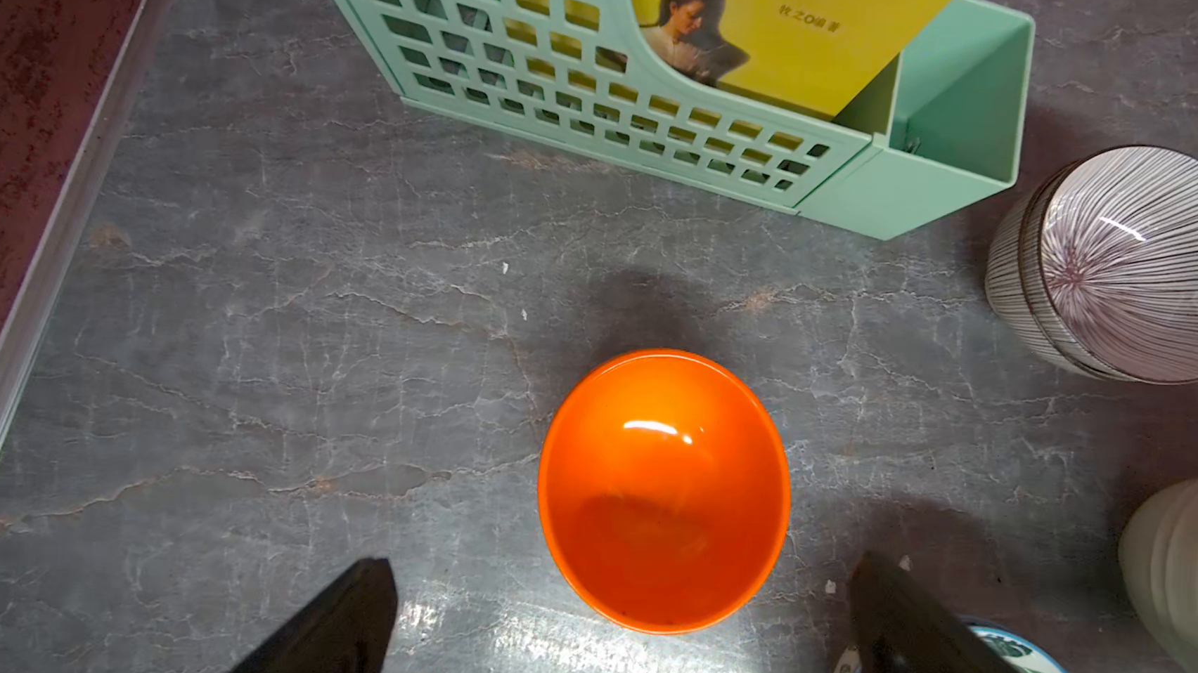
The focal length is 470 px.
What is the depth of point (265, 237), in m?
0.276
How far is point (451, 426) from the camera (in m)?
0.271
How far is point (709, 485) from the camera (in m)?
0.242
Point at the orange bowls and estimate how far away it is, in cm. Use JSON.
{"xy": [661, 497], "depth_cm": 24.9}
